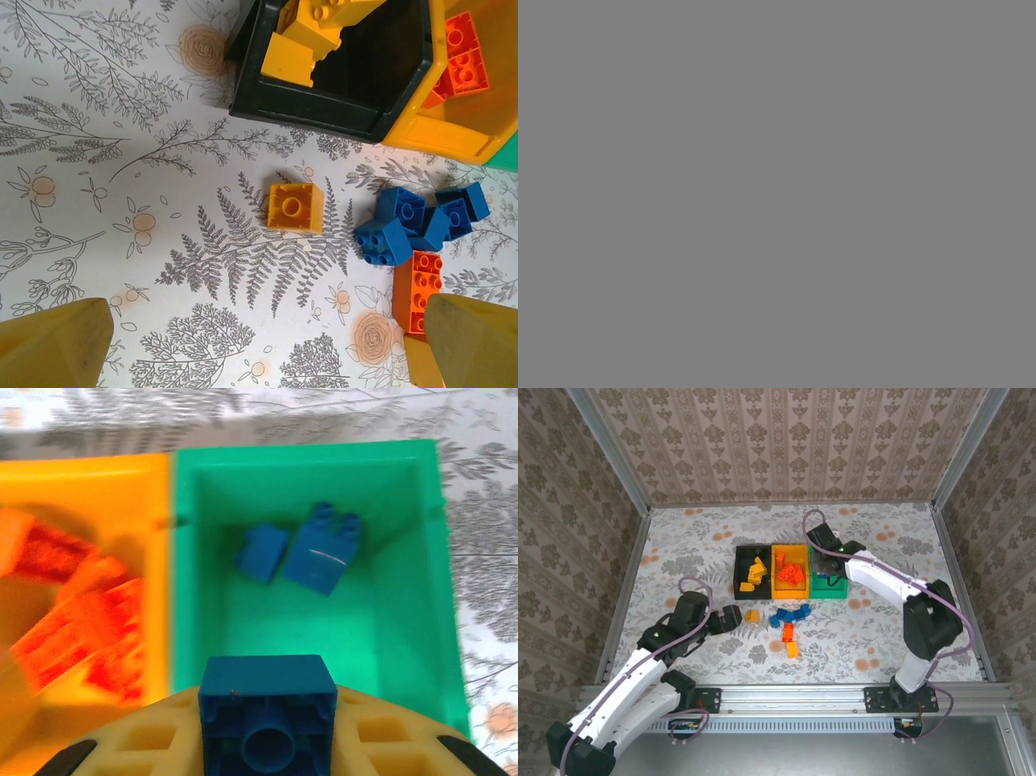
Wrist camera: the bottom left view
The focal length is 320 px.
Question: The single blue brick at (268, 707) closer than 20cm to the lens? Answer yes or no.
Answer: Yes

Question: Point (504, 527) closer than 38cm to the lens? Answer yes or no.
Answer: Yes

Question: Point (195, 558) closer than 26cm to the lens? Answer yes or no.
Answer: Yes

Question: Point (65, 458) closer than 10cm to the lens? Answer yes or no.
Answer: No

Question: Point (36, 723) closer than 50cm to the lens? Answer yes or no.
Answer: Yes

Question: Point (428, 487) closer than 9.9cm to the lens? Answer yes or no.
Answer: No

Question: distance from camera to point (273, 572)?
Answer: 19.0cm

Question: Please report the distance between the lens and point (446, 717).
Answer: 12.5cm

